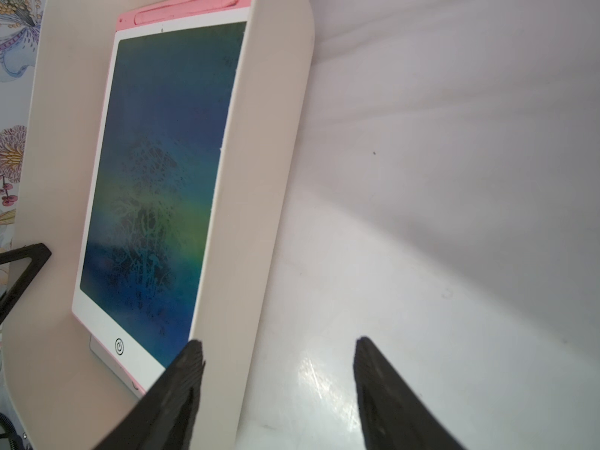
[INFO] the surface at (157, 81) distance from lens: 7.1 in
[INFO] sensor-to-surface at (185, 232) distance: 6.6 in
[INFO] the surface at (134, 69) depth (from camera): 7.6 in
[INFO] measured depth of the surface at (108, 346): 7.9 in
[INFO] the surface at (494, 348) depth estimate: 5.1 in
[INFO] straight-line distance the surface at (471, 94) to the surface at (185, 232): 7.2 in
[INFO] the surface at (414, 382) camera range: 5.7 in
